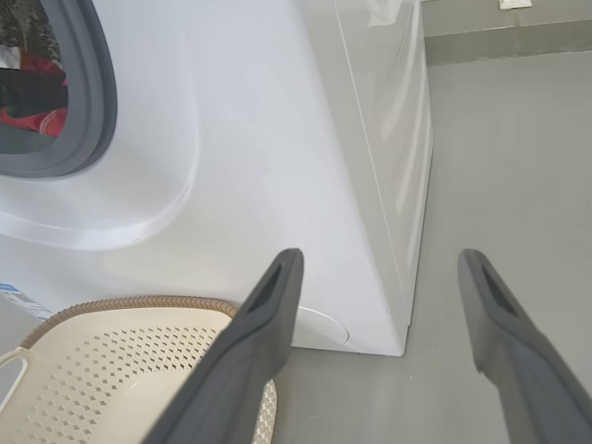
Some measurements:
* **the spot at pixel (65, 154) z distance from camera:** 13.3in
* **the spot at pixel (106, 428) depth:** 20.4in
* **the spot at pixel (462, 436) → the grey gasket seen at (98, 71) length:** 16.7in
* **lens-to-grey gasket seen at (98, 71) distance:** 10.2in
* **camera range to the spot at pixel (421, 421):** 15.1in
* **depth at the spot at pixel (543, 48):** 26.7in
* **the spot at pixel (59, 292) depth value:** 21.3in
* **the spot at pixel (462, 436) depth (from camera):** 14.1in
